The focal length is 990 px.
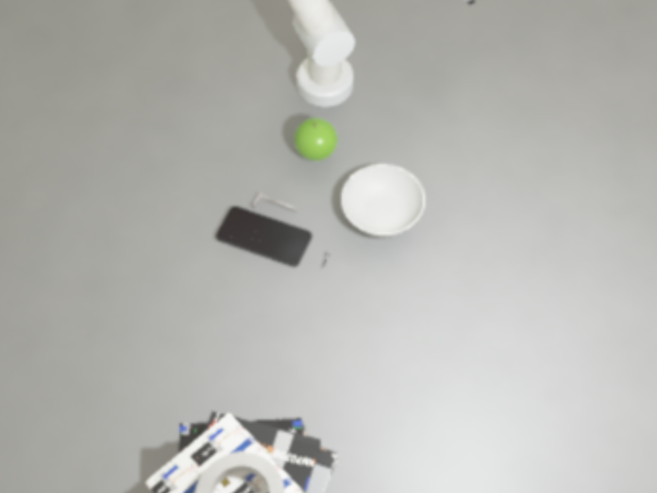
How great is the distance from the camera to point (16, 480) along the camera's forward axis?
1.419m

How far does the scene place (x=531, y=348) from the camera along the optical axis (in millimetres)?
1506

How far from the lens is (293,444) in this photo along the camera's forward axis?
134.2 centimetres

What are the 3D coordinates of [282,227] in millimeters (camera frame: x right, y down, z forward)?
(-74, -30, 1617)

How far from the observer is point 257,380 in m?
1.489

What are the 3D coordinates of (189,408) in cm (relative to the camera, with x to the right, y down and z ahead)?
(-20.3, 23.9, 146.8)

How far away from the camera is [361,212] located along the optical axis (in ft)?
5.361

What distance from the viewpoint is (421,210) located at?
1.590 m

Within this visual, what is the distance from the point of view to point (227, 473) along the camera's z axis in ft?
4.264

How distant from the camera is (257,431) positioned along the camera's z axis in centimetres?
135.3

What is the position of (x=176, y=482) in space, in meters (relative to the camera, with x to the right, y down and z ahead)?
(-0.198, 0.309, 1.305)

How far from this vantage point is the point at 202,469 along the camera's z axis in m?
1.313
